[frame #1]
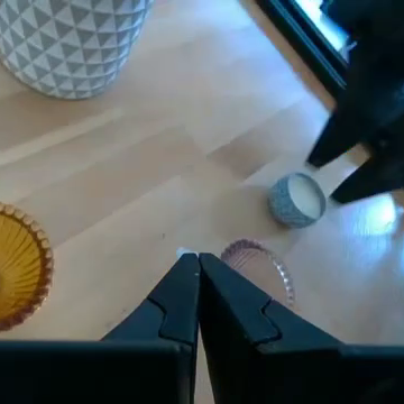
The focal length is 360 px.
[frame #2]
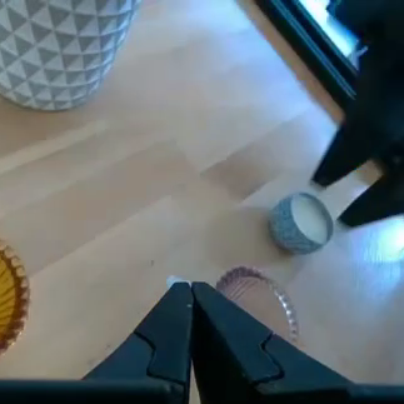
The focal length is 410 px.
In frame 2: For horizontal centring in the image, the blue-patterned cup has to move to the left.
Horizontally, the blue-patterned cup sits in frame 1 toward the right.
